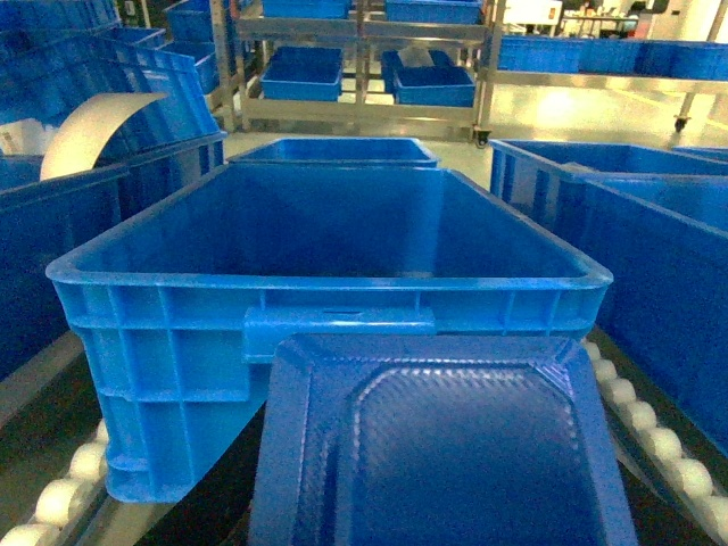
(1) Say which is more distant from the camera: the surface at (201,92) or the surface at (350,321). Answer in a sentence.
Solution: Of the surface at (201,92) and the surface at (350,321), the more distant from the viewpoint is the surface at (201,92).
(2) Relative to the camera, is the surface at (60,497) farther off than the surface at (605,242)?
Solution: no
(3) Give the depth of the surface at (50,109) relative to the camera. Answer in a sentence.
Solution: The surface at (50,109) is at a depth of 62.7 cm.
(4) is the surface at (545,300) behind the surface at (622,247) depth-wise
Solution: no
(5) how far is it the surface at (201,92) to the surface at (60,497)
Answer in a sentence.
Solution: The estimated distance from the surface at (60,497) to the surface at (201,92) is 83.5 cm.
